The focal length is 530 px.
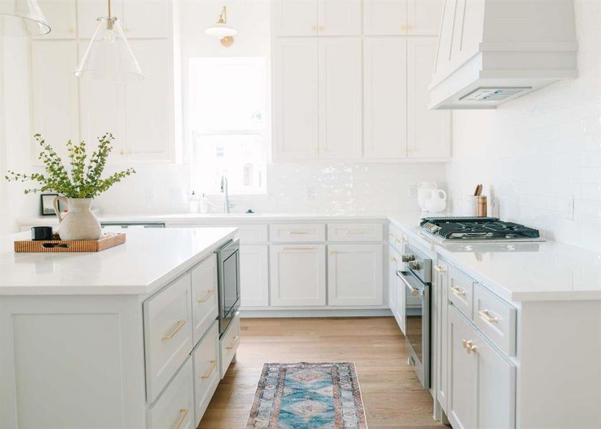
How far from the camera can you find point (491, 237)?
8.56 feet

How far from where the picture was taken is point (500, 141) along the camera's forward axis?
3.45 m

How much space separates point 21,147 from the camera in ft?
15.3

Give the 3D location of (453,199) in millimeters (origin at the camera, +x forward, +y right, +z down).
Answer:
(4742, 1371, -138)

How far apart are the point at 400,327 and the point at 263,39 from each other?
295 centimetres

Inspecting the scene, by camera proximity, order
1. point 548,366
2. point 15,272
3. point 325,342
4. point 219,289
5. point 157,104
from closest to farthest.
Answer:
point 548,366 → point 15,272 → point 219,289 → point 325,342 → point 157,104

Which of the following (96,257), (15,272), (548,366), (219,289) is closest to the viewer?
(548,366)

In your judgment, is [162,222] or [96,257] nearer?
[96,257]

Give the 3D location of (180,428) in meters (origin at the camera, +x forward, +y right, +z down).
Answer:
(2.12, -0.48, 0.86)

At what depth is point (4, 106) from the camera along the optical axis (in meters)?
4.42

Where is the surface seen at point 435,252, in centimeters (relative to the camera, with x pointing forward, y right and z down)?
(260, 66, 19)

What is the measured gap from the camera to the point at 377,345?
3850mm

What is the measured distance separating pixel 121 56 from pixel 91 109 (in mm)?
2462

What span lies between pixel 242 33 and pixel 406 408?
12.2 feet

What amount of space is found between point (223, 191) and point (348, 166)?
1221 mm

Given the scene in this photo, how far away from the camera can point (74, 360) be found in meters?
1.70

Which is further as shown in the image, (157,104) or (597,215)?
(157,104)

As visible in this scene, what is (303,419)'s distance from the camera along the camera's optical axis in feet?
8.85

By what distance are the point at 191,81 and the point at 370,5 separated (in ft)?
5.95

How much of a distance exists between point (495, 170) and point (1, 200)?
391 cm

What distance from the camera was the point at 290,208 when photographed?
513cm

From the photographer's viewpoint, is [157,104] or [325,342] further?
[157,104]

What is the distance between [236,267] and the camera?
3393mm
